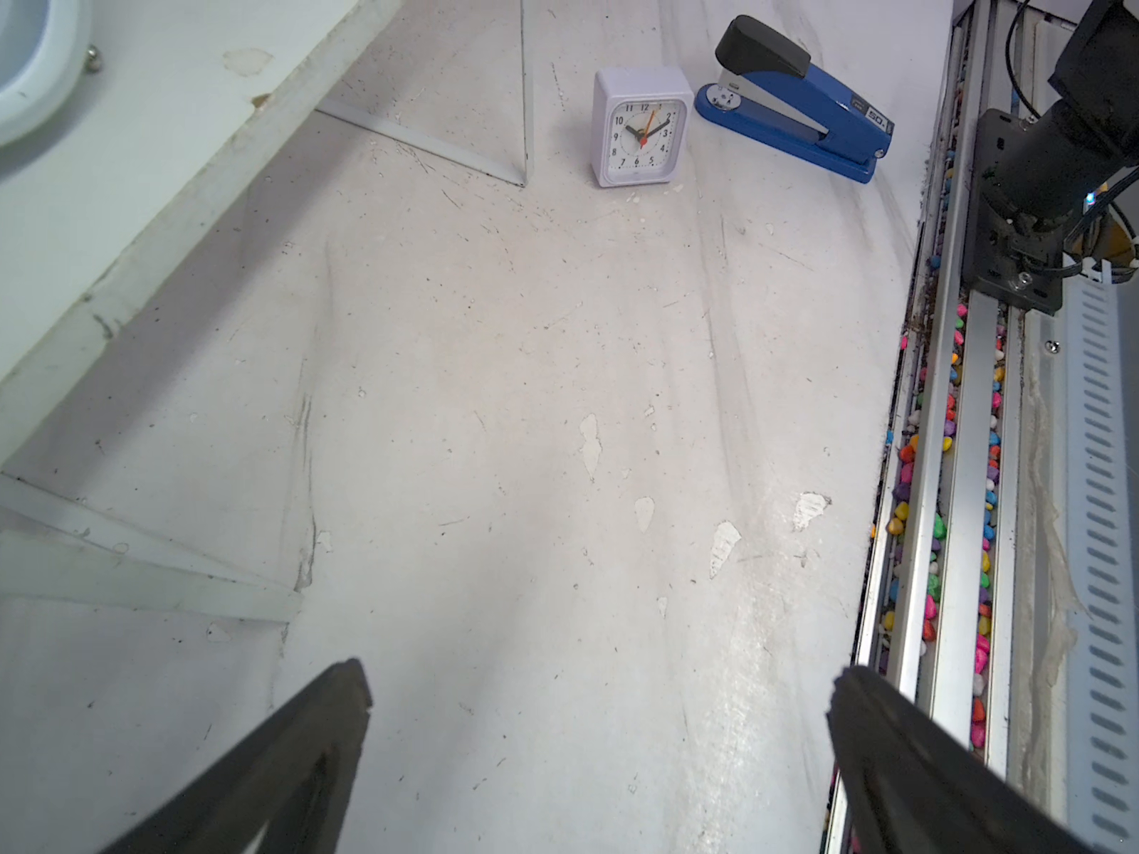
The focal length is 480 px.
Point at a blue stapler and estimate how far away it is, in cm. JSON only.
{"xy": [776, 99], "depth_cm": 37.5}
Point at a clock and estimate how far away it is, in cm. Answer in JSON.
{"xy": [643, 99], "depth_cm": 30.2}
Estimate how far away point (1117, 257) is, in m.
0.388
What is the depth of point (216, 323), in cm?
27.6
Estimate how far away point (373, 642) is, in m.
0.227
